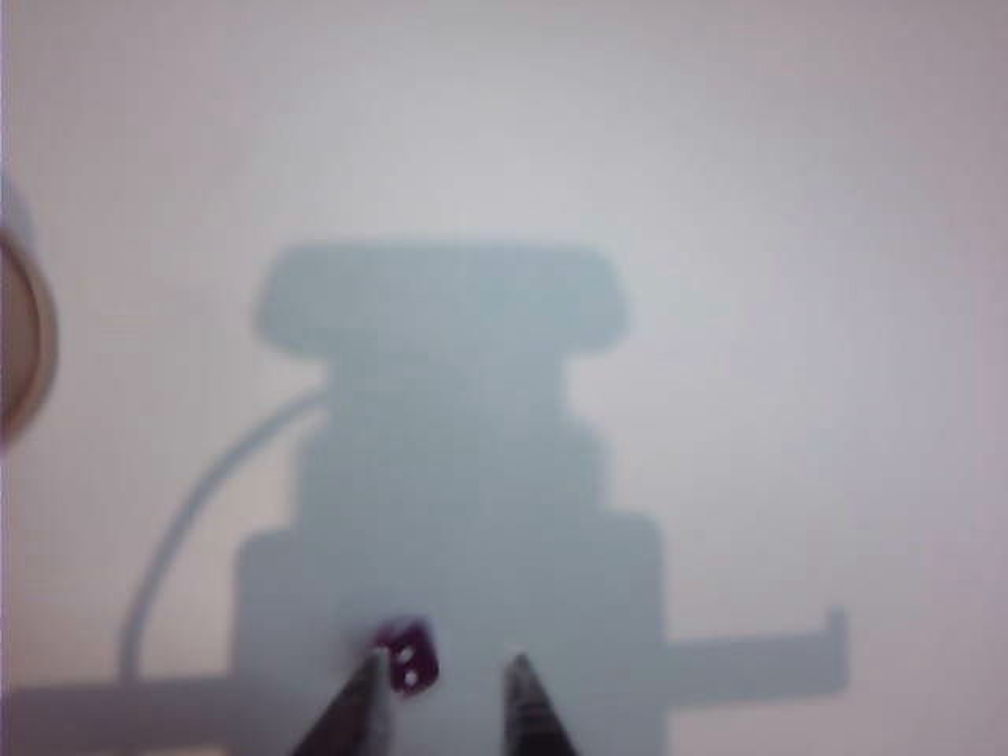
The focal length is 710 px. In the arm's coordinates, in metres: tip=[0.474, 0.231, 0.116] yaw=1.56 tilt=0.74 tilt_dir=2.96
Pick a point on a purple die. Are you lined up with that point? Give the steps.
Purple die: pixel (410, 660)
Where the gripper would land if lowered vertically: (431, 590)
Gap right in the picture ≈ -0.004 m
Gap up in the picture ≈ -0.012 m
Picture right, in the arm's axes = (cos(yaw), sin(yaw)) = (cos(1.56), sin(1.56)) = (0.011, 1.000)
Picture up, in the arm's axes = (-sin(yaw), cos(yaw)) = (-1.000, 0.011)
Move = gap right × picture right + gap up × picture up = -0.004 × (0.011, 1.000) + (-0.012) × (-1.000, 0.011) = (0.012, -0.004) m
Target = tip + move = (0.474, 0.231) + (0.012, -0.004) = (0.486, 0.227) m
Length of the move = √(0.012² + (-0.004)²) = 0.013 m
Lined up (within 0.02 m)? 0.013 < 0.02, so yes
